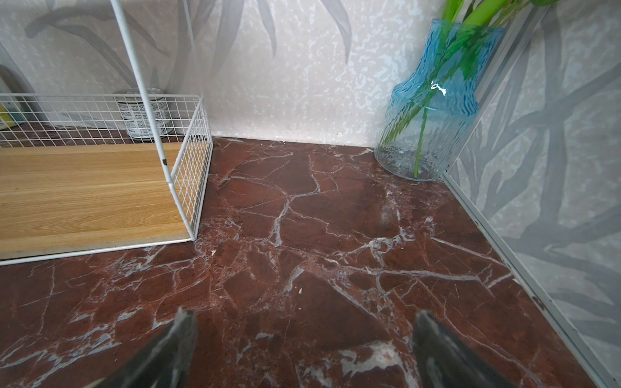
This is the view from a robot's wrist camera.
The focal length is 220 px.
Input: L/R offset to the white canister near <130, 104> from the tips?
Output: left 275 millimeters
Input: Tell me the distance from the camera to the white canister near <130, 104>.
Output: 343 millimeters
